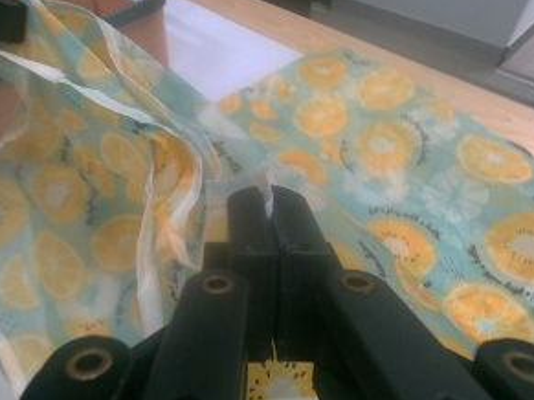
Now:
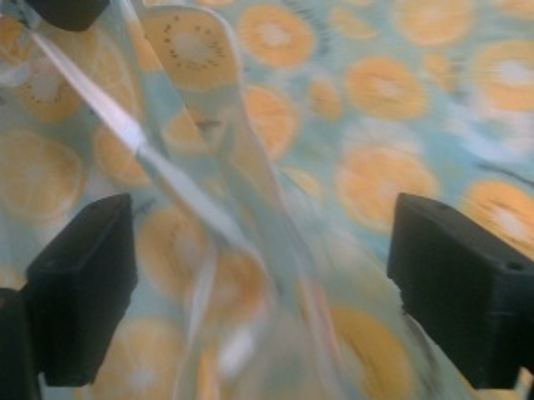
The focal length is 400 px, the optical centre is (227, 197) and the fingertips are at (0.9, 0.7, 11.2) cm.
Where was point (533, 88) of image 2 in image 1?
[395, 153]
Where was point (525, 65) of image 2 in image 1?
[387, 138]
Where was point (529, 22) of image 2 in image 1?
[383, 111]
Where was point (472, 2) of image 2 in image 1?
[345, 105]
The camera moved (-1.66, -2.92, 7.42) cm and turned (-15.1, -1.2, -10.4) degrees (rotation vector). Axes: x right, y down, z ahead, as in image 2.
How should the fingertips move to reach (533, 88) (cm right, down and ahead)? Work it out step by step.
Same point in image 1: (395, 153)
Lens distortion: small
Without the rotation = (395, 153) rotated by (15.1, 1.2, 10.4) degrees = (430, 75)
Parallax in x = 430 - 533 = -103 px
Pixels from centre = 430 - 227 = 203 px
Depth = (focal length * move right - pixels from centre * move ahead) / parallax = (400 * (-1.66) - 203 * 7.42) / (-103) = (-664 - 1506.26) / (-103) = -2170.26 / (-103) = 21.1 cm
Right of the camera: about 16.3 cm
Down from the camera: about -5.8 cm
From the fingertips = (right, down, depth) - fingertips = (16.3, -5.8, 21.1) - (0.9, 0.7, 11.2) = (15.4, -6.5, 9.9) cm
Is that point where the fingertips would close? no
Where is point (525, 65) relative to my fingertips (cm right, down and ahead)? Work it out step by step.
Same point in image 1: (387, 138)
Lens distortion: small
Without the rotation = (387, 138) rotated by (15.1, 1.2, 10.4) degrees = (427, 57)
Parallax in x = 427 - 525 = -98 px
Pixels from centre = 427 - 227 = 200 px
Depth = (focal length * move right - pixels from centre * move ahead) / parallax = (400 * (-1.66) - 200 * 7.42) / (-98) = (-664 - 1484) / (-98) = -2148 / (-98) = 21.9 cm
Right of the camera: about 16.6 cm
Down from the camera: about -7.3 cm
From the fingertips = (right, down, depth) - fingertips = (16.6, -7.3, 21.9) - (0.9, 0.7, 11.2) = (15.7, -8.0, 10.7) cm
Is that point where the fingertips would close? no
